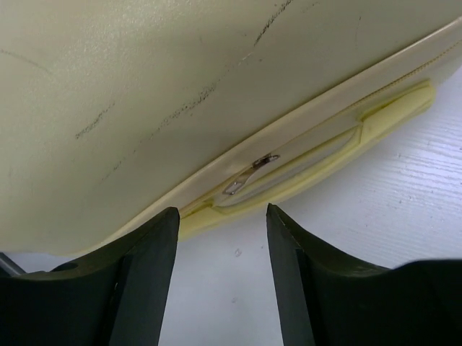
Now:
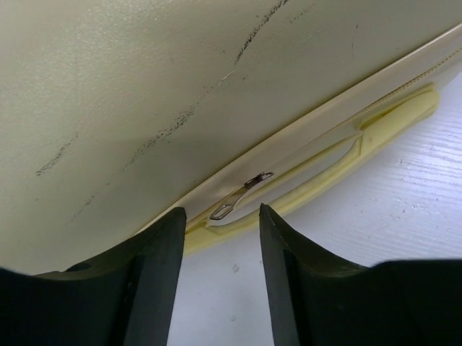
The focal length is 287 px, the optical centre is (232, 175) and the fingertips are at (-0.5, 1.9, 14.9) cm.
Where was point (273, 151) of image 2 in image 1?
[281, 131]
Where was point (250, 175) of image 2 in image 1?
[259, 155]
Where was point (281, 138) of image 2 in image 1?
[288, 121]
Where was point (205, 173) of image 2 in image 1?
[218, 150]
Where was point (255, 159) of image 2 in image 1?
[262, 141]
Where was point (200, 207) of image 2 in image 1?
[208, 186]
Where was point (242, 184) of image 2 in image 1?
[251, 164]
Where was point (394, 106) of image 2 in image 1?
[393, 99]
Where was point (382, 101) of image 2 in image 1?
[382, 92]
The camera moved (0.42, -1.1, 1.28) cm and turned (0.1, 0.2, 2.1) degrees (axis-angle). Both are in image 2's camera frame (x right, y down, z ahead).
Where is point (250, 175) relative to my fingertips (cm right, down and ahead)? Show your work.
In image 1: (259, 155)
Lens distortion: small
Without the rotation = (259, 155) rotated by (-0.1, -0.2, -2.1) degrees = (257, 155)
Disparity in y = 155 - 175 = -20 px
Pixels from centre = 155 - 175 = -20 px
Depth = (focal length * move down - pixels from centre * move ahead) / disparity = (287 * (-1.1) - (-20) * 1.28) / (-20) = (-315.7 - (-25.6)) / (-20) = -290.1 / (-20) = 14.5 cm
Right of the camera = (x - centre x) * depth / focal length = (250 - 232) * 14.5 / 287 = 0.9 cm
Down from the camera = (y - centre y) * depth / focal length = (175 - 175) * 14.5 / 287 = 0.0 cm
From the fingertips = (right, down, depth) - fingertips = (0.9, 0.0, 14.5) - (-0.5, 1.9, 14.9) = (1.4, -1.9, -0.4) cm
Between the fingers? maybe
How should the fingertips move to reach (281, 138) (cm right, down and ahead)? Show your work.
In image 1: (288, 121)
Lens distortion: small
Without the rotation = (288, 121) rotated by (-0.1, -0.2, -2.1) degrees = (285, 120)
Disparity in y = 120 - 138 = -18 px
Pixels from centre = 120 - 175 = -55 px
Depth = (focal length * move down - pixels from centre * move ahead) / disparity = (287 * (-1.1) - (-55) * 1.28) / (-18) = (-315.7 - (-70.4)) / (-18) = -245.3 / (-18) = 13.6 cm
Right of the camera = (x - centre x) * depth / focal length = (281 - 232) * 13.6 / 287 = 2.3 cm
Down from the camera = (y - centre y) * depth / focal length = (138 - 175) * 13.6 / 287 = -1.8 cm
From the fingertips = (right, down, depth) - fingertips = (2.3, -1.8, 13.6) - (-0.5, 1.9, 14.9) = (2.8, -3.7, -1.3) cm
Between the fingers? no
